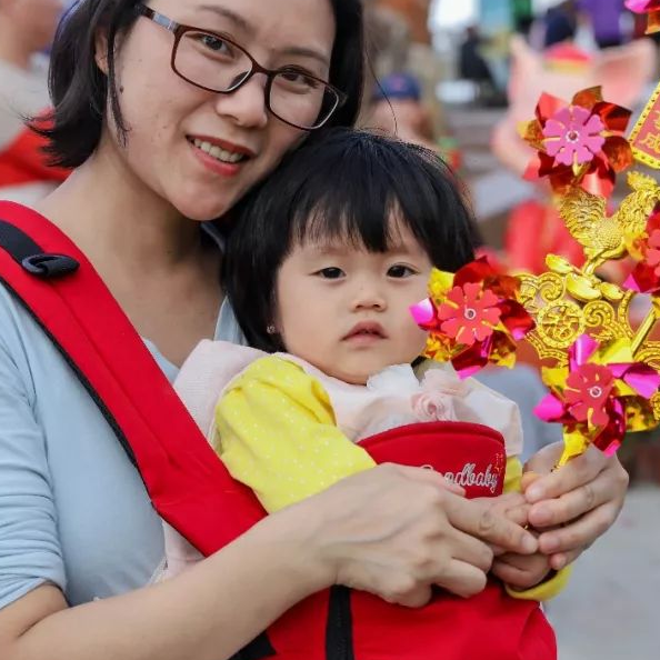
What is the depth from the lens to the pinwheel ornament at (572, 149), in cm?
158.8
